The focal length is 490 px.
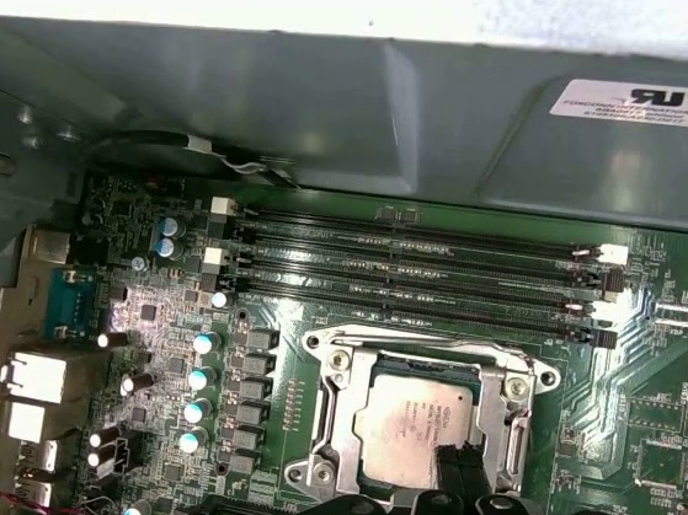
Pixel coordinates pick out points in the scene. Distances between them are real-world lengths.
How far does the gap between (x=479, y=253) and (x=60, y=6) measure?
16.2 cm

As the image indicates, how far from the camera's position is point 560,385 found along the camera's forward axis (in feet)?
0.607

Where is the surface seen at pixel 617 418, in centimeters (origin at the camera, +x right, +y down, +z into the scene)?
(10.4, 6.2, 18.1)

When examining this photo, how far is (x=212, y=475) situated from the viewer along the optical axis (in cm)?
20.4

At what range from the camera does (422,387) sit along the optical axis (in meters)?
0.185

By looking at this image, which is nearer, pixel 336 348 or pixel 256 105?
pixel 256 105

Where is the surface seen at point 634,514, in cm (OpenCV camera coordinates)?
(11.0, 9.8, 17.8)

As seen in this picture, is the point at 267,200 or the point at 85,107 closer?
the point at 85,107

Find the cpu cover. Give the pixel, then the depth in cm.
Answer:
(517, 401), 18.2 cm

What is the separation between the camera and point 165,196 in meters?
0.215

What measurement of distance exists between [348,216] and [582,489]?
140 millimetres

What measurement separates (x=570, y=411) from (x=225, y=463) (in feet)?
0.465

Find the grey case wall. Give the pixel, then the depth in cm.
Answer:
(331, 105), 11.3 cm

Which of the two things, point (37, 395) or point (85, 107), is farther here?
point (37, 395)

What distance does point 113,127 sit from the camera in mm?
156

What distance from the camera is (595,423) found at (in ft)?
0.597

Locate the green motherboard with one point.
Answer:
(650, 387)

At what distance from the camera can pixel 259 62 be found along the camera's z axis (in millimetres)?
96

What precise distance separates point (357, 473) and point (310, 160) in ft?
0.399

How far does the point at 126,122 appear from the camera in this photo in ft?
0.504
